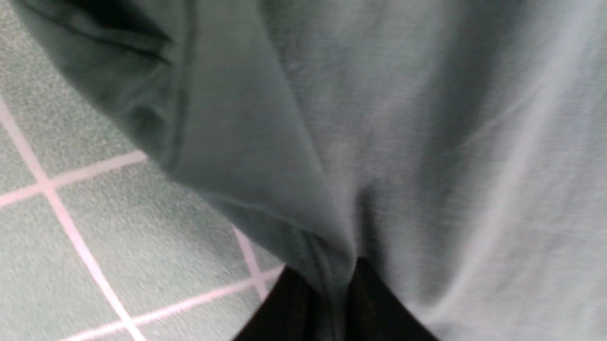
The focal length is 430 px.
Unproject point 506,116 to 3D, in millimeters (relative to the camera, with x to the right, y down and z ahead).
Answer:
(52, -17, 115)

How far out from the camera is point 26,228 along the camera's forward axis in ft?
0.359

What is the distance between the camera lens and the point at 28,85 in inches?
3.77

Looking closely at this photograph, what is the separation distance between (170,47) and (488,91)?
0.260ft

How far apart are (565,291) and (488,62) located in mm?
95

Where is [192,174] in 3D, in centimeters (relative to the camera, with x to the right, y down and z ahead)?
(-3.0, -0.1, 10.9)

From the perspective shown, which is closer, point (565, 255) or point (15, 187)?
point (15, 187)

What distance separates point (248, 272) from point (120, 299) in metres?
0.037

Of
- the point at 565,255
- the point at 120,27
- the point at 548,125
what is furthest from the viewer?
the point at 565,255

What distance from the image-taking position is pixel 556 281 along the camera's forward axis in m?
0.152

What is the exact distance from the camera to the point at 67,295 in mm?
120

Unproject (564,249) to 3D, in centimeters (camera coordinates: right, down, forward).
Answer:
(8.6, 2.4, 14.7)

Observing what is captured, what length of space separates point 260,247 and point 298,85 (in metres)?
0.047

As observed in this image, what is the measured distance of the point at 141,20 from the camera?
0.096 meters

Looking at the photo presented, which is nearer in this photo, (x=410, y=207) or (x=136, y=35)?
(x=136, y=35)

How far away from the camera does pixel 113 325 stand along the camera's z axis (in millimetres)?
127

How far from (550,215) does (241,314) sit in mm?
103

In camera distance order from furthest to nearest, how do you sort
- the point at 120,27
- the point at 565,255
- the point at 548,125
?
the point at 565,255
the point at 548,125
the point at 120,27

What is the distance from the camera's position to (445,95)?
0.113m

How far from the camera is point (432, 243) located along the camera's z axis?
127mm

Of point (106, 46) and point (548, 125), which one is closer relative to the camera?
point (106, 46)

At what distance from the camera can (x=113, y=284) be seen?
0.121 m

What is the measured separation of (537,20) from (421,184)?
50 millimetres
